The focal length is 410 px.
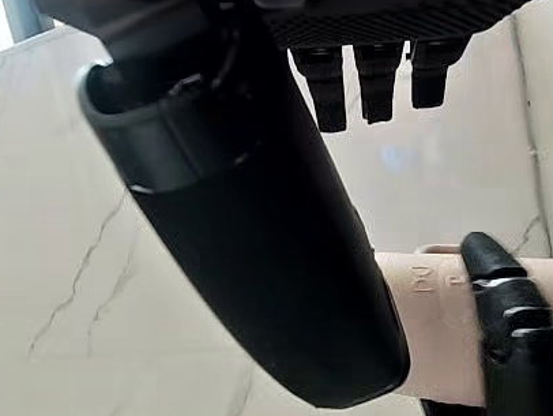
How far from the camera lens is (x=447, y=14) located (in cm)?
5.7

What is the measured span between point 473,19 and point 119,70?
54mm

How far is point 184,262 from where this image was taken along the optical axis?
0.073 metres

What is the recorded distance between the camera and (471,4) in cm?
5.4

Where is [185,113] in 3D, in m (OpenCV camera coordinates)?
(-0.012, -0.013, 0.057)

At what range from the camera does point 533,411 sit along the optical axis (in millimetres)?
138

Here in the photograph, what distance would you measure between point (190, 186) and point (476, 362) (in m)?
0.114

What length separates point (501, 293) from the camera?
0.112 metres

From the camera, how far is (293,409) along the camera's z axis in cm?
95.3

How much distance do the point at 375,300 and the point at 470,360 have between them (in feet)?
0.233

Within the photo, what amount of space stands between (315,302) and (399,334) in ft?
0.118

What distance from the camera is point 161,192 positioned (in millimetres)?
64

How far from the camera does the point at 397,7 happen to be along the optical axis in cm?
5.4

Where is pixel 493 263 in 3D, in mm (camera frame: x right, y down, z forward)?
(67, 18, 120)

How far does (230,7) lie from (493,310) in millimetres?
108

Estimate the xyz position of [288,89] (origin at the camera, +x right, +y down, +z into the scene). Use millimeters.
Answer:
(2, -18, 62)

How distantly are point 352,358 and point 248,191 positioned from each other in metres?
0.044

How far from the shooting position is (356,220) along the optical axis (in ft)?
0.262
